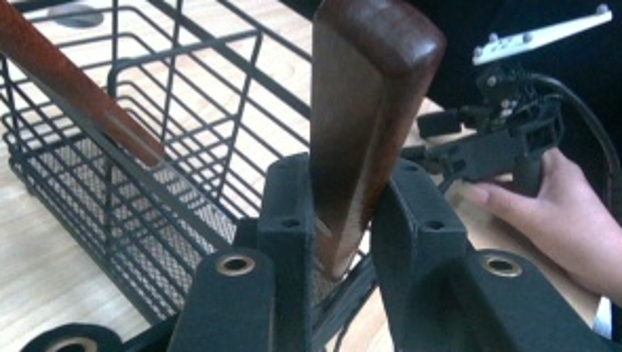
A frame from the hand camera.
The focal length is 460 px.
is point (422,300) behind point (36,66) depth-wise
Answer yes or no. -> No
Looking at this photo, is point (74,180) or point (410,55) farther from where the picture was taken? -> Point (74,180)
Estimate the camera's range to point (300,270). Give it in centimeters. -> 7.7 cm
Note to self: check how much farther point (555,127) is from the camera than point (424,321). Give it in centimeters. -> 26.4 cm
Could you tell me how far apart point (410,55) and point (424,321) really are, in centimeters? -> 4.6 cm
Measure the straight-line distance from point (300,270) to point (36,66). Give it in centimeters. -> 9.0 cm
